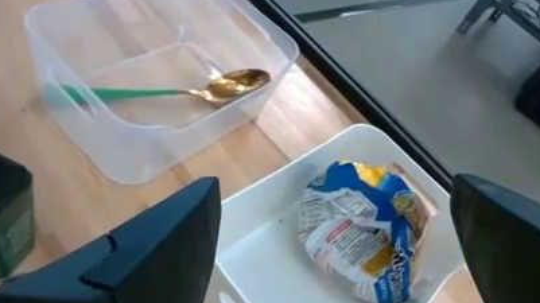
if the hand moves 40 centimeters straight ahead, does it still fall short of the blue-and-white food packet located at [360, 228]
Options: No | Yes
No
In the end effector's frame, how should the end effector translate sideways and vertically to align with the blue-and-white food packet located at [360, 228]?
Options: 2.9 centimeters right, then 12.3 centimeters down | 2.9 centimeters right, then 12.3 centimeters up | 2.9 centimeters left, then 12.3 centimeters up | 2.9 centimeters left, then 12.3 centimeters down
2.9 centimeters right, then 12.3 centimeters down
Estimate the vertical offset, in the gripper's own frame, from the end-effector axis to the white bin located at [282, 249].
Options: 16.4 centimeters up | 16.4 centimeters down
16.4 centimeters down
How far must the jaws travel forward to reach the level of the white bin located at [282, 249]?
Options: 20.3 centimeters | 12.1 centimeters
20.3 centimeters
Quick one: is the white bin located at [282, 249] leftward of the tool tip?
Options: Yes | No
Yes
